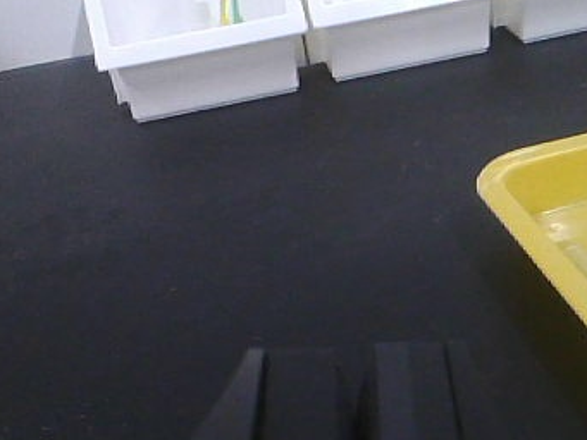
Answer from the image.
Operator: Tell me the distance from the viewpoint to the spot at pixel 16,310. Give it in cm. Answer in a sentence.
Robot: The camera is separated from the spot at pixel 16,310 by 46.0 centimeters.
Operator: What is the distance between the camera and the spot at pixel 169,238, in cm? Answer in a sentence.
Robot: The distance from the camera to the spot at pixel 169,238 is 50.0 centimeters.
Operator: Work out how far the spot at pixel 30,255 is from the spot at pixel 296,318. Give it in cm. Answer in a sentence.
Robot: The Euclidean distance from the spot at pixel 30,255 to the spot at pixel 296,318 measures 18.6 centimeters.
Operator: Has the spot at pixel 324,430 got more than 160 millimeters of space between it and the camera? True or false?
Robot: false
